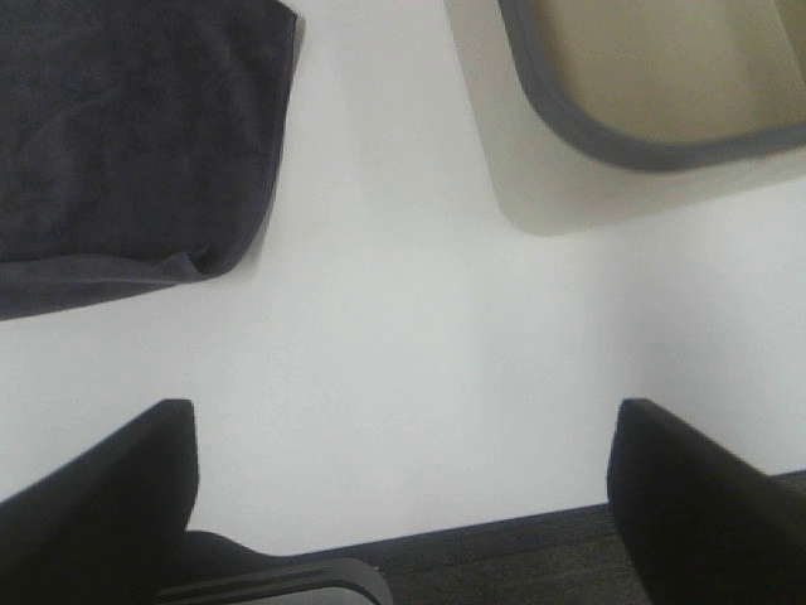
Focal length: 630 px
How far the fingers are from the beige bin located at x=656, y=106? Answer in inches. Looks like 14.7 in.
